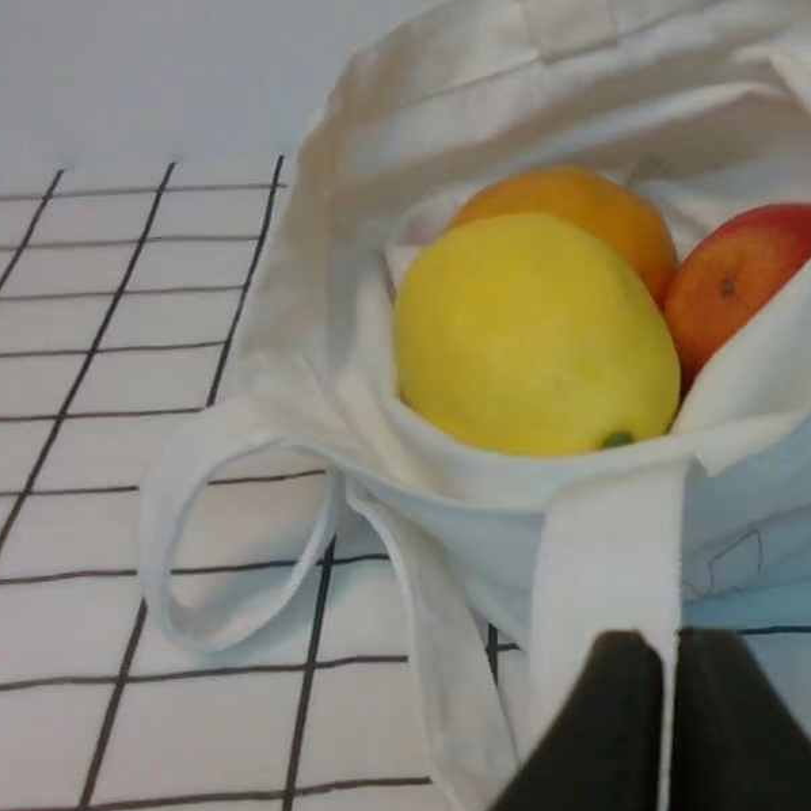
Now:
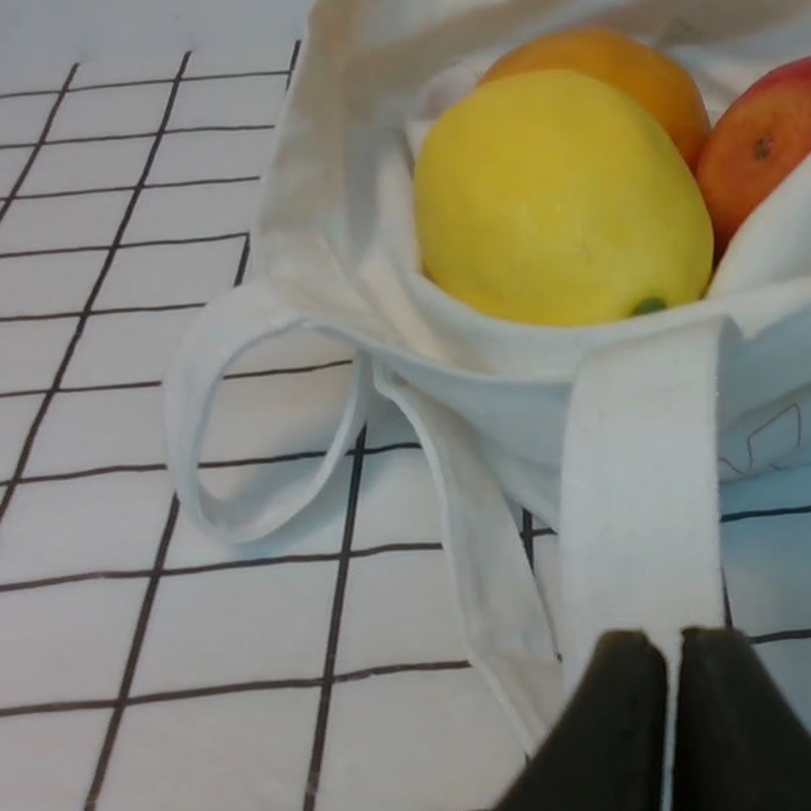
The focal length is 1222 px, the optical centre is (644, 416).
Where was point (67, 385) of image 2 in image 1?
[39, 488]
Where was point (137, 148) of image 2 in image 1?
[119, 254]
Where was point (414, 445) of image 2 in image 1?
[383, 558]
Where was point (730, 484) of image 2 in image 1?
[692, 605]
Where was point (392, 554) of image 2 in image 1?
[357, 666]
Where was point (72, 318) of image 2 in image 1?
[47, 420]
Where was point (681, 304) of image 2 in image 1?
[648, 438]
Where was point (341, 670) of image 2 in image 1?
[302, 783]
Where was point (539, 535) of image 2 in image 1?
[504, 650]
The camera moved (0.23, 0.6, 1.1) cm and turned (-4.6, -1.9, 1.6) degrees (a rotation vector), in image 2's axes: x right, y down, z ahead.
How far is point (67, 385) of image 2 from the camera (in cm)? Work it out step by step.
Match in image 1: (39, 488)
Lens distortion: small
Corrected for the turn = (39, 488) rotated by (4.6, 1.9, -1.6) degrees = (91, 405)
Parallax in x = 91 - 67 = 24 px
Pixels from centre = 91 - 644 = -553 px
Depth = (focal length * move right - pixels from centre * move ahead) / parallax = (1222 * 0.23 - (-553) * 1.1) / 24 = (281.06 - (-608.3)) / 24 = 889.36 / 24 = 37.1 cm
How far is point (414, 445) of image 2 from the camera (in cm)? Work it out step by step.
Match in image 1: (383, 558)
Lens distortion: small
Corrected for the turn = (383, 558) rotated by (4.6, 1.9, -1.6) degrees = (429, 465)
Parallax in y = 465 - 445 = 20 px
Pixels from centre = 465 - 416 = 49 px
Depth = (focal length * move down - pixels from centre * move ahead) / parallax = (1222 * 0.6 - 49 * 1.1) / 20 = (733.2 - 53.9) / 20 = 679.3 / 20 = 34.0 cm
